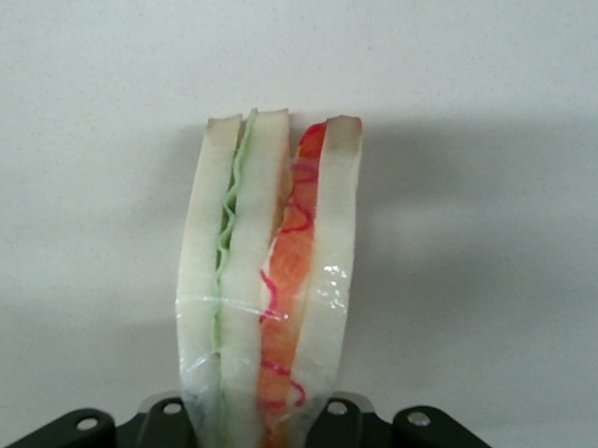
What's the distance from my viewpoint to point (41, 107)?
[A] 3 in
[B] 13 in
[C] 6 in
[D] 2 in

[C] 6 in

What's the distance from my viewpoint to point (189, 169)?
[A] 7 in
[B] 3 in
[C] 31 in
[D] 14 in

[A] 7 in

Depth estimate for point (94, 122), please.
[A] 7 in
[B] 4 in

[A] 7 in

